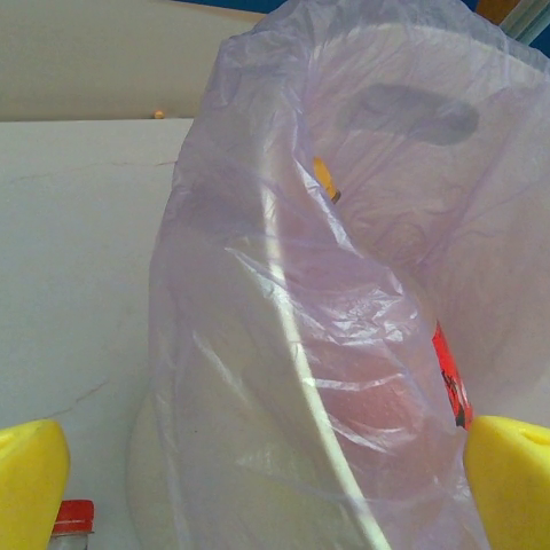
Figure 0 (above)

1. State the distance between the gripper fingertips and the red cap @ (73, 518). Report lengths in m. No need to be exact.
0.24 meters
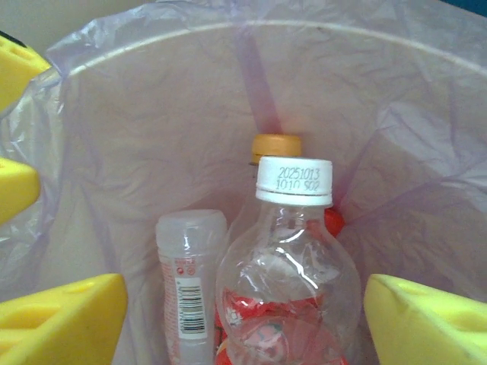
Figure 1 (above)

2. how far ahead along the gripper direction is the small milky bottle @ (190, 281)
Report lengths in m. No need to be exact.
0.09 meters
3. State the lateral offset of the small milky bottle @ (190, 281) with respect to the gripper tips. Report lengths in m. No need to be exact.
0.04 meters left
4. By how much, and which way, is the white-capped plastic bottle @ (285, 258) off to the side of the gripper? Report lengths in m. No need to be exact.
0.02 meters right
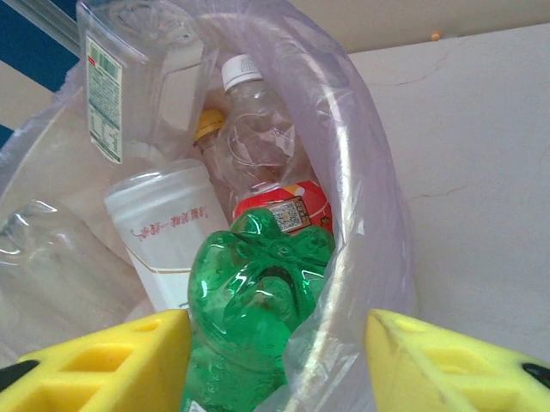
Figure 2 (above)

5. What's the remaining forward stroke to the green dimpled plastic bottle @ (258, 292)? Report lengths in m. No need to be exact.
0.02 meters
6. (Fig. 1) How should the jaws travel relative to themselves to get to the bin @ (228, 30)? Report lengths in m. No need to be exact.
0.01 meters left, then 0.07 meters up, then 0.08 meters forward
